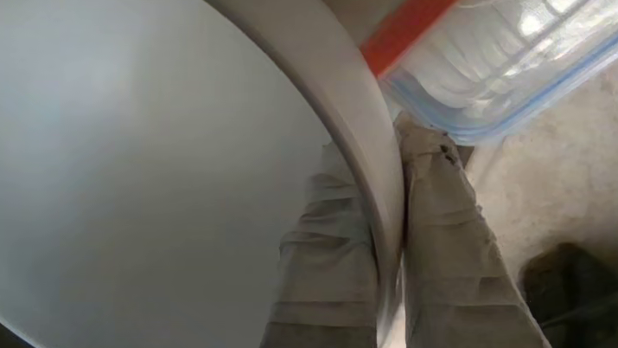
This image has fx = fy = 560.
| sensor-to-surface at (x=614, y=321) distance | 45.4 centimeters |
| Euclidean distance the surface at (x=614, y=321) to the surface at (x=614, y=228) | 20.5 centimeters |
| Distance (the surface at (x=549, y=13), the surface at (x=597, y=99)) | 33.3 centimeters |
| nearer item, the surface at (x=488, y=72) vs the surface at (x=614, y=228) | the surface at (x=488, y=72) |
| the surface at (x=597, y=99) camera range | 57.9 centimeters |
